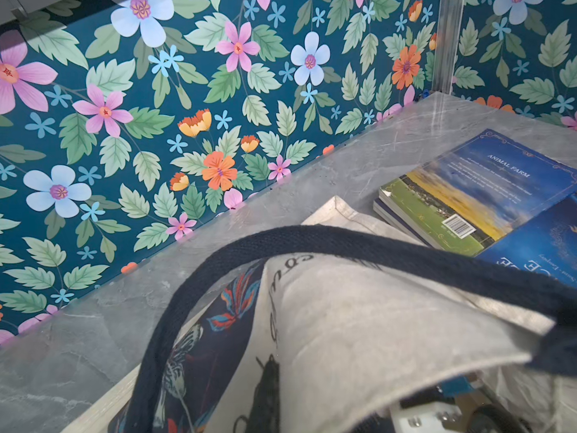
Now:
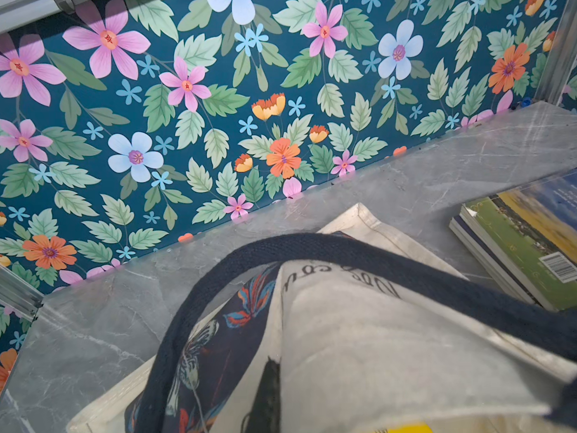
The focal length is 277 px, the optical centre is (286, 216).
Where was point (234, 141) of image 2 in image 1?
[165, 161]
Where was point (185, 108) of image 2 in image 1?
[106, 135]
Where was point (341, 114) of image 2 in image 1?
[267, 123]
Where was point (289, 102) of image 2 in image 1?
[215, 117]
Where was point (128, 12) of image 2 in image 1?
[26, 43]
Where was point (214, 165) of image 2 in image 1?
[149, 188]
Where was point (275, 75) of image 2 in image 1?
[197, 92]
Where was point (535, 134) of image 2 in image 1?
[434, 120]
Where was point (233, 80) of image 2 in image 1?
[154, 101]
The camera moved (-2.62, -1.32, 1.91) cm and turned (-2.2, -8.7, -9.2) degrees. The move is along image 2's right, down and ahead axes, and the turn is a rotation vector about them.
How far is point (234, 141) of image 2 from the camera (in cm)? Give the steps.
Match in image 1: (165, 161)
Lens distortion: small
With the camera's turn undone = (165, 161) rotated by (2.2, 8.7, 9.2) degrees = (222, 138)
Disparity in x = 222 - 234 = -12 px
Pixels from centre = 222 - 286 = -64 px
Depth = (focal length * move right - pixels from centre * move ahead) / disparity = (277 * (-2.62) - (-64) * 1.91) / (-12) = (-725.74 - (-122.24)) / (-12) = -603.5 / (-12) = 50.3 cm
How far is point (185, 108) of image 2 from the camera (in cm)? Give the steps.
Match in image 1: (106, 135)
Lens distortion: small, but non-square pixels can throw off triangulation
Depth by eye ~ 45.2 cm
